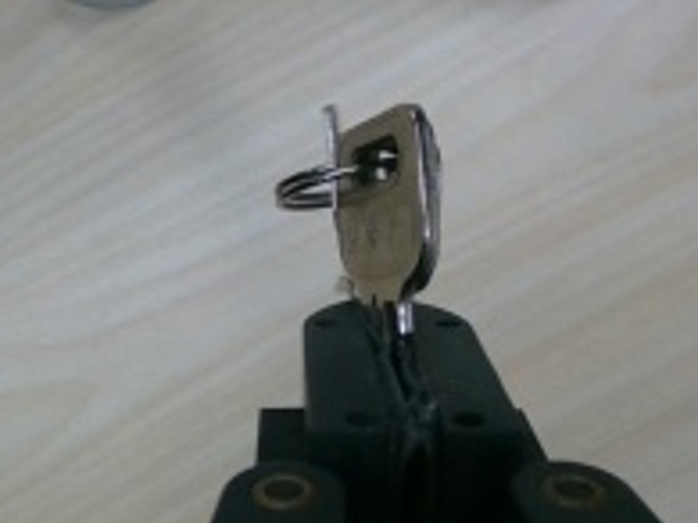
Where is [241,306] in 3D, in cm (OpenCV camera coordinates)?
(-3.4, 1.4, 24.3)

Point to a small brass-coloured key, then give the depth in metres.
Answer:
(388, 220), 0.107 metres

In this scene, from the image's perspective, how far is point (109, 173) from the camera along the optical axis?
0.815ft

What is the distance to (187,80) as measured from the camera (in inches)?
9.95

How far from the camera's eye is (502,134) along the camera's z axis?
0.252 metres

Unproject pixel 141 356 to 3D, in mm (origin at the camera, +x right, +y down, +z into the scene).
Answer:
(-65, 30, 241)

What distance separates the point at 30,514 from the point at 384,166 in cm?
18.8

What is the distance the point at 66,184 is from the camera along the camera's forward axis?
0.812ft

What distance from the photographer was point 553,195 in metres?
0.250

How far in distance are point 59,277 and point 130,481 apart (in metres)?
0.068

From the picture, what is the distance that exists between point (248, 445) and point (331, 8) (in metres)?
0.142

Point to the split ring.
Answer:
[313, 188]

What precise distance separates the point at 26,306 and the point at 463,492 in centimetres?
19.9

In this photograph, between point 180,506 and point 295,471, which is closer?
point 295,471

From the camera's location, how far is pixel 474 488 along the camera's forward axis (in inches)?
3.12

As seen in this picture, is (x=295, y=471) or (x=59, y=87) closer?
(x=295, y=471)

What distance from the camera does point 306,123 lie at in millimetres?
252

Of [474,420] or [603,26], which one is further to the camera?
[603,26]

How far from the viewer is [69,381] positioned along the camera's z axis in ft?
0.785
